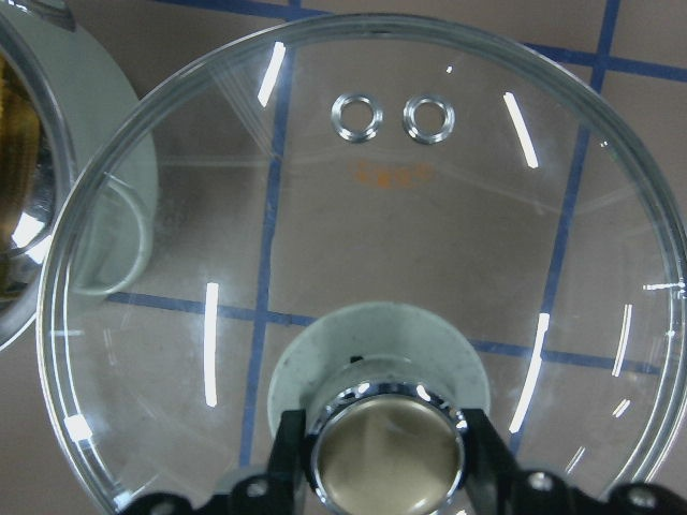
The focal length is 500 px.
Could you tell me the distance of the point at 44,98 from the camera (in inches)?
10.11

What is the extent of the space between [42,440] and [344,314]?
42.1 cm

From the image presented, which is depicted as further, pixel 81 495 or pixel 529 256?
pixel 81 495

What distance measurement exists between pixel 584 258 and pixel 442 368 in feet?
0.843

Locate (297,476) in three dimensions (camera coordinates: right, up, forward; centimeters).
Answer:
(-1.3, -5.7, 13.0)

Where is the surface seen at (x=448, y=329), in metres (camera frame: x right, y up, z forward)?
(0.031, -0.022, 0.150)

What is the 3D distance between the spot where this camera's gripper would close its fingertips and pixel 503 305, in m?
0.266

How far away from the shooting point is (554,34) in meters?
0.375

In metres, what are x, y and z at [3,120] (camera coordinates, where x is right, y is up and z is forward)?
(-0.231, 0.092, 0.334)

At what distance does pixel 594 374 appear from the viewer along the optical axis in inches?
15.54

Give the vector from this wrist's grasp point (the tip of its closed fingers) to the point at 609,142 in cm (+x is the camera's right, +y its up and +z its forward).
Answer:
(8.0, 9.8, 1.3)

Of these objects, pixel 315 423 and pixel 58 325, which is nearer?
pixel 315 423

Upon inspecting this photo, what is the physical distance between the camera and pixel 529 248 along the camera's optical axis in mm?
376

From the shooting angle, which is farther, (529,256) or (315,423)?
(529,256)

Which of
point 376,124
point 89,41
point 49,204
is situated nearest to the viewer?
point 376,124

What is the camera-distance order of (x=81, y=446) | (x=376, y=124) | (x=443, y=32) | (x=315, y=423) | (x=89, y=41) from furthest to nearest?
(x=89, y=41) > (x=376, y=124) > (x=81, y=446) > (x=443, y=32) > (x=315, y=423)

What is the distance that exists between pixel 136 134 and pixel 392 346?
0.113 meters

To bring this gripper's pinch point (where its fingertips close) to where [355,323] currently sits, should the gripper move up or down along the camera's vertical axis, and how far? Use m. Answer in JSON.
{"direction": "up", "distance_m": 0.038}

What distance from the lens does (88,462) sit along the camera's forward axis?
0.614 feet

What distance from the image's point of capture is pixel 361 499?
0.134 m

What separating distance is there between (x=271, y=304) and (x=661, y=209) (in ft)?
0.915

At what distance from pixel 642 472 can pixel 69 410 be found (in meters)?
0.222

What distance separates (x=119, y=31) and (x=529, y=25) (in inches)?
12.09

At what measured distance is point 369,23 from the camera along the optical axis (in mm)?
165

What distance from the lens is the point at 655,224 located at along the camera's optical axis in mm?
179

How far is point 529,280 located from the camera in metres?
0.389

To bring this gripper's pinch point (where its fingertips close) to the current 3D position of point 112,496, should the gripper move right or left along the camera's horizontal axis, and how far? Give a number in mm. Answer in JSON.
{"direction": "left", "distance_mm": 100}
